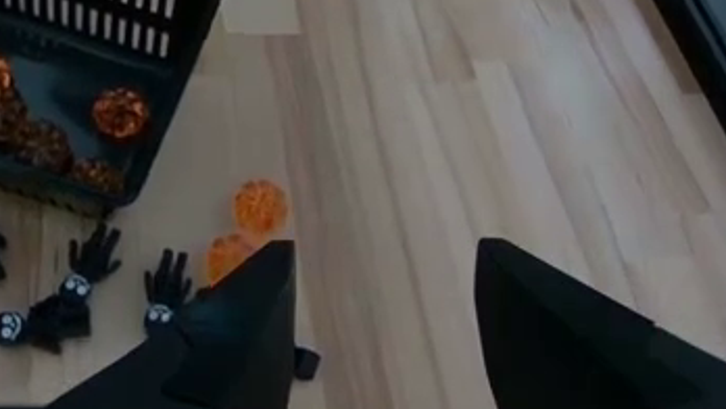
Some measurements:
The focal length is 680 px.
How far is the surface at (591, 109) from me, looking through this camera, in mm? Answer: 392 millimeters
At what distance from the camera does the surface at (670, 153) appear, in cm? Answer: 39.5 centimeters
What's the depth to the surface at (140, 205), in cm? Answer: 28.6 centimeters
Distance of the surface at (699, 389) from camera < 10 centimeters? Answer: yes
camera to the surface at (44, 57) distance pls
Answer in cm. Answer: 30.1 centimeters
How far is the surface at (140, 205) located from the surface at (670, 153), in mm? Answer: 293 millimeters
